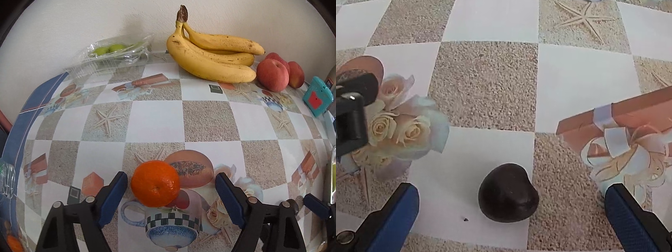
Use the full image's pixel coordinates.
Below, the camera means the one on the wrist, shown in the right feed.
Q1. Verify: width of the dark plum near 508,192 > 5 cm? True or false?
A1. false

